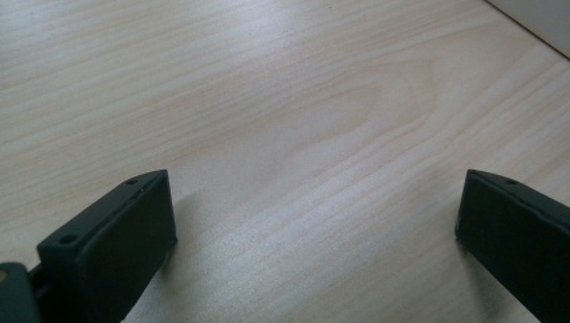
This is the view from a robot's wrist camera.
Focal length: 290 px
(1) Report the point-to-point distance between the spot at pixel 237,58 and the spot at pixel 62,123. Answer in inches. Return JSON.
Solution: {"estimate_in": 3.5}
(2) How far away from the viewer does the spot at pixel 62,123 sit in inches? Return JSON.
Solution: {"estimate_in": 5.4}
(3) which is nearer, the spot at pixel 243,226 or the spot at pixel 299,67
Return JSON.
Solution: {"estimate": "spot at pixel 243,226"}
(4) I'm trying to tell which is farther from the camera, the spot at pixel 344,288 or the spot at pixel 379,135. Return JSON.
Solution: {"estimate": "spot at pixel 379,135"}
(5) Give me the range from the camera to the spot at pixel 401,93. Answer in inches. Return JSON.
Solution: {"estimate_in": 5.8}
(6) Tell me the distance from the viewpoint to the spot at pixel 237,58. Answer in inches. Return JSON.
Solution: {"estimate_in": 6.1}
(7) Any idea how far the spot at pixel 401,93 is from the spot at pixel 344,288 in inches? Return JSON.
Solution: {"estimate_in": 3.9}
